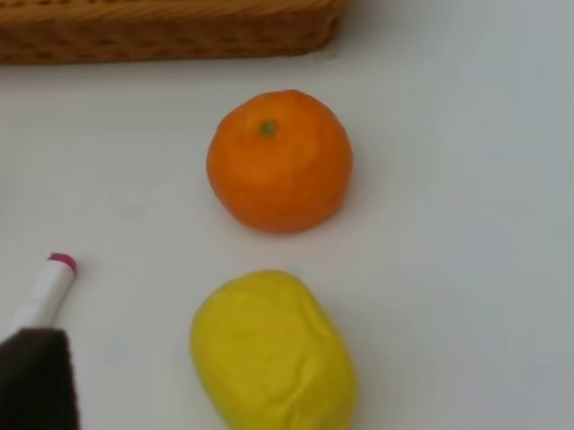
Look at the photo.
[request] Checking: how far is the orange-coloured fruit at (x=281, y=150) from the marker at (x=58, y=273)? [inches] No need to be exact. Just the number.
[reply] 5
